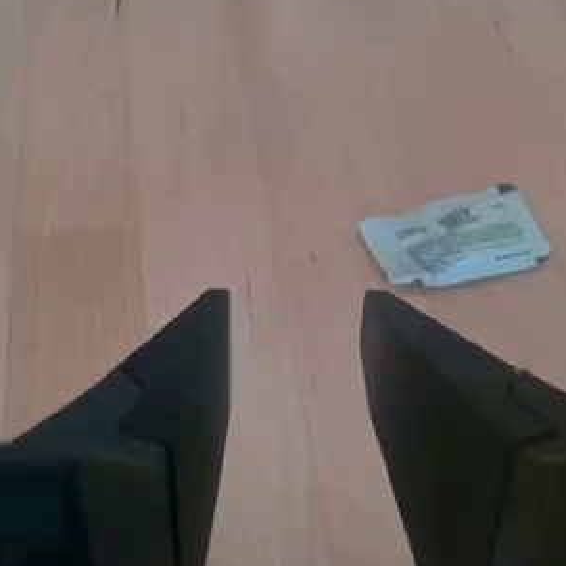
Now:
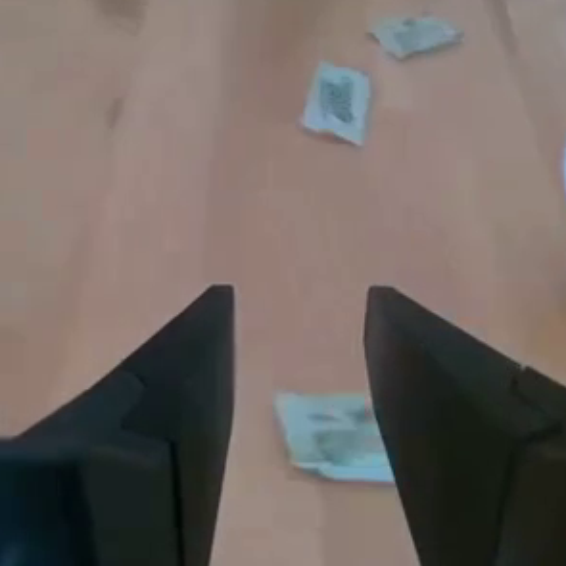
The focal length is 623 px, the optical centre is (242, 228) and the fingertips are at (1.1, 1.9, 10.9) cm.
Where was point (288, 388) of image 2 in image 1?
[371, 212]
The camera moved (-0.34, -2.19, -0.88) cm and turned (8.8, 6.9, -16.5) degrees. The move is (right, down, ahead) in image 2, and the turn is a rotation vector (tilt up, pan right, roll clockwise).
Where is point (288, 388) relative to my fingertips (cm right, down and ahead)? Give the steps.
Same point in image 1: (371, 212)
Lens distortion: small
Without the rotation = (371, 212) rotated by (-8.8, -6.9, 16.5) degrees = (282, 333)
Parallax in y = 333 − 388 = -55 px
Pixels from centre = 333 − 228 = 105 px
Depth = (focal length × move down − pixels from centre × move ahead) / parallax = (623 × (-2.19) − 105 × (-0.88)) / (-55) = (-1364.37 − (-92.4)) / (-55) = -1271.97 / (-55) = 23.1 cm
Right of the camera = (x − centre x) × depth / focal length = (288 − 242) × 23.1 / 623 = 1.7 cm
Down from the camera = (y − centre y) × depth / focal length = (388 − 228) × 23.1 / 623 = 5.9 cm
Offset = (right, down, depth) − fingertips = (1.7, 5.9, 23.1) − (1.1, 1.9, 10.9) = (0.6, 4.0, 12.2) cm
Between the fingers? no
